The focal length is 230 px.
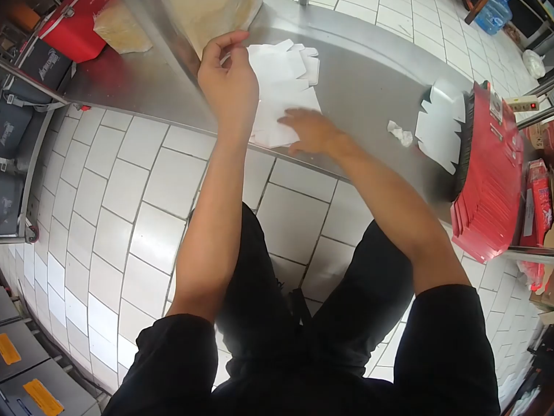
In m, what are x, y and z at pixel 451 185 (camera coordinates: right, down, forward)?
(0.504, -0.061, 0.504)

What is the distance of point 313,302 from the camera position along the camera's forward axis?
65.5 centimetres

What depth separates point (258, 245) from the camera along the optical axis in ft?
1.301

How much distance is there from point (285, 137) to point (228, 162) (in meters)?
0.287

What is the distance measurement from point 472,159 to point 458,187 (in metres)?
0.137

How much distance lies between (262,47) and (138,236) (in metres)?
0.745

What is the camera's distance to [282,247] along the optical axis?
0.677 m

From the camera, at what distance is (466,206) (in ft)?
1.283

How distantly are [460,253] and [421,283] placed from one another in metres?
0.712

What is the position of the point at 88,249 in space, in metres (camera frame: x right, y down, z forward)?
(-0.811, 0.185, 0.701)

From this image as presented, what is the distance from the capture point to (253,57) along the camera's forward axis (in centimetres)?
51.8

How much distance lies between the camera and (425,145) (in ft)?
1.662

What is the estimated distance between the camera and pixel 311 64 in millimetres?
516

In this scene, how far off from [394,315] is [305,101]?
50.9 cm

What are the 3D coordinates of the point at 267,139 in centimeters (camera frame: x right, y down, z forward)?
(-2.1, -15.5, 49.7)

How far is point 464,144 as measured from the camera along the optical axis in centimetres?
49.5

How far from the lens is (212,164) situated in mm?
253
